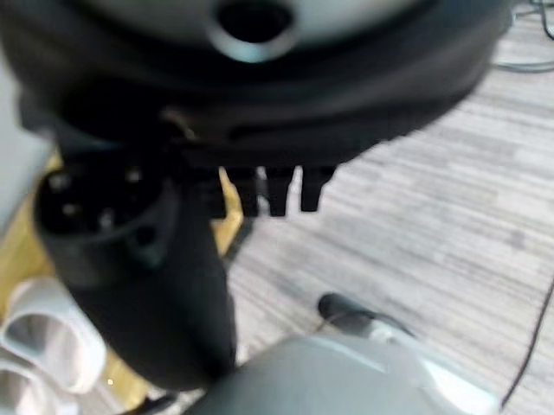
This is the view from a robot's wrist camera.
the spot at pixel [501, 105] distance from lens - 54cm
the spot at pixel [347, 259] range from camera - 57cm
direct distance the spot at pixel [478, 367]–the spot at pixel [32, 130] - 62cm
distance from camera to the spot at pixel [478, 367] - 44cm
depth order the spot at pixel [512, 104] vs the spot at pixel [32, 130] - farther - the spot at pixel [512, 104]
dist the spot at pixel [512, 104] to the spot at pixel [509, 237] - 28cm
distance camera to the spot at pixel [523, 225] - 49cm
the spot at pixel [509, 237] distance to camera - 49cm
